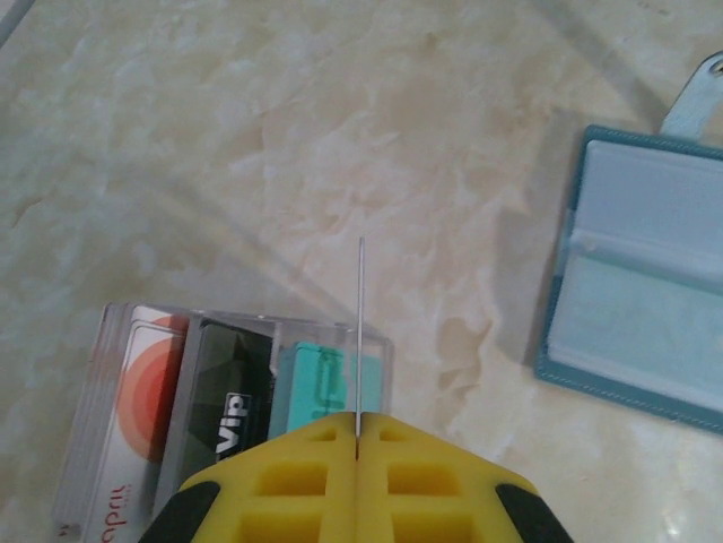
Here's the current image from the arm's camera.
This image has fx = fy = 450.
The point at <689, 518> appears at a camera distance of 0.204 meters.
The scene depth at the point at <48, 505> is 0.244 meters.
The point at <568, 525> has a depth from the camera of 0.209 meters.
